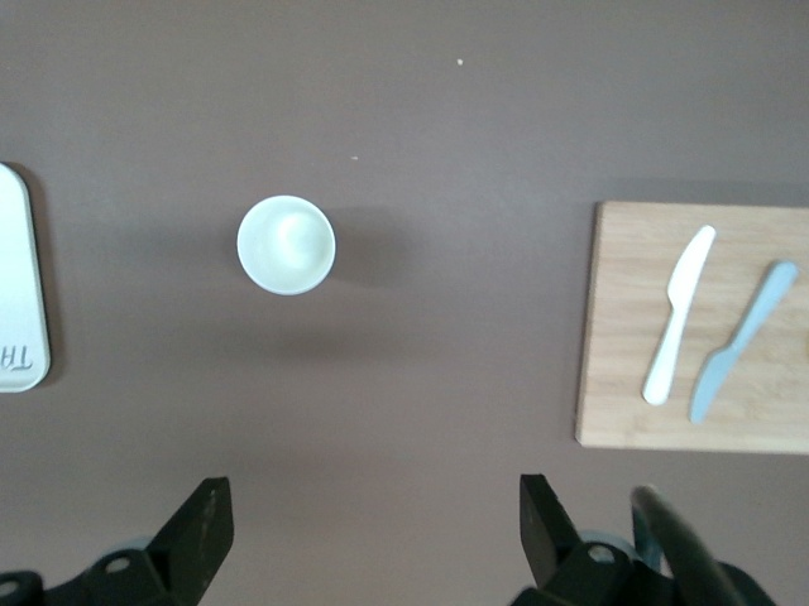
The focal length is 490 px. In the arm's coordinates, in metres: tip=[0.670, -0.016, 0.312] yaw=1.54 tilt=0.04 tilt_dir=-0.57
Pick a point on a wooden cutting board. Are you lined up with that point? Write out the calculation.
Wooden cutting board: pixel (632, 328)
Spot straight below the gripper: (399, 318)
Gap right in the image ≈ 0.220 m
Gap up in the image ≈ -0.009 m
Image right, in the arm's axes = (cos(yaw), sin(yaw)) = (cos(1.54), sin(1.54)) = (0.031, 1.000)
Image up, in the arm's axes = (-sin(yaw), cos(yaw)) = (-1.000, 0.031)
Move = gap right × image right + gap up × image up = 0.220 × (0.031, 1.000) + (-0.009) × (-1.000, 0.031) = (0.016, 0.220) m
Target = tip + move = (0.670, -0.016) + (0.016, 0.220) = (0.686, 0.204) m
Distance to move = √(0.016² + 0.220²) = 0.221 m
Lined up (within 0.02 m)? 0.221 ≥ 0.02, so no
